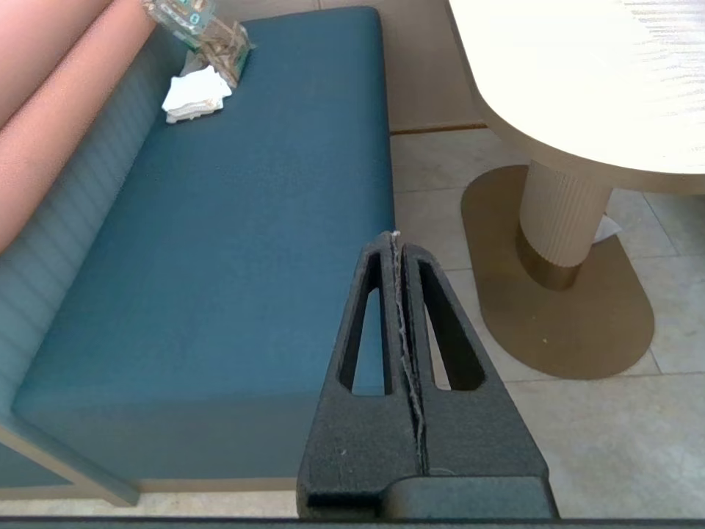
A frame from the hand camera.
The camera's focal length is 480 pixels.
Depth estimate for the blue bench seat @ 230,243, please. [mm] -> Its depth is about 752mm.
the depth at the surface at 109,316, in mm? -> It's 685mm away.
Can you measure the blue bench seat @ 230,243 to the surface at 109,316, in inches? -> Somewhere around 8.1in.
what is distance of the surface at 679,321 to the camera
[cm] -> I'd say 109.5cm.
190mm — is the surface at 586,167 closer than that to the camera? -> No
